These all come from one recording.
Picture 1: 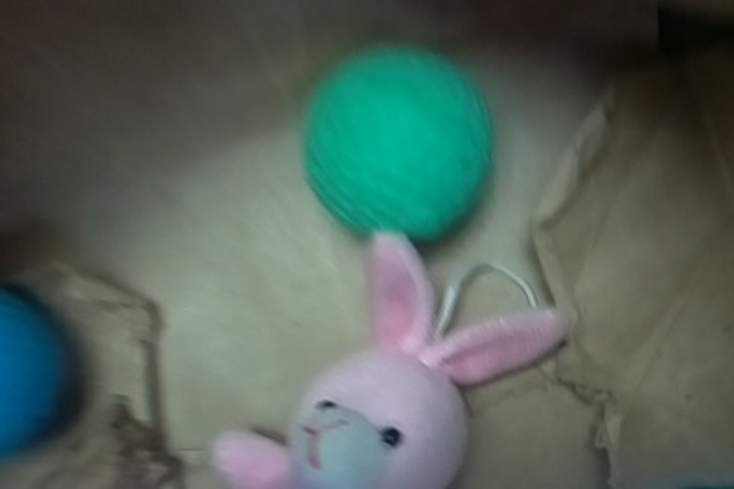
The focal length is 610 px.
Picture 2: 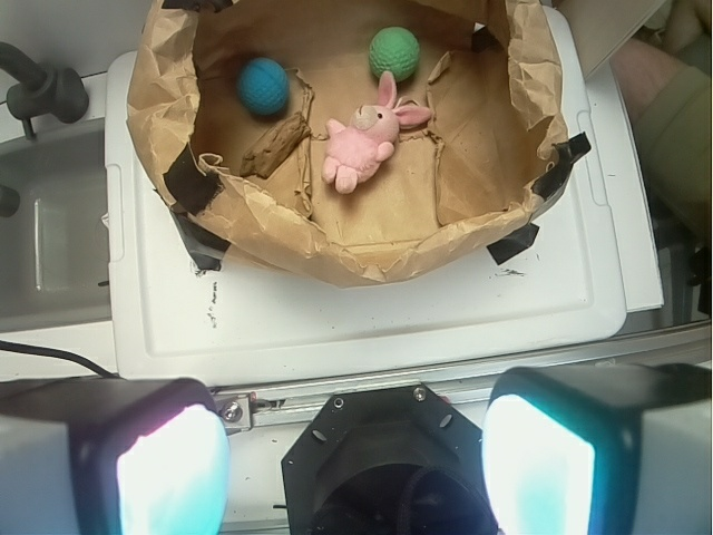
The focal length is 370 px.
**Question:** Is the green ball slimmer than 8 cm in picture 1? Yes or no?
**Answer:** Yes.

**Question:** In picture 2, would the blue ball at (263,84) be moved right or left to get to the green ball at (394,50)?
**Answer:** Right.

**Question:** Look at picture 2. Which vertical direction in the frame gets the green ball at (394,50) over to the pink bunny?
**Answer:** Down.

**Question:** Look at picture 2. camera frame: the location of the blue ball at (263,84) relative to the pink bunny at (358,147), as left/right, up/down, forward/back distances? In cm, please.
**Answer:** 6.9 cm left / 4.6 cm up / 0.4 cm back.

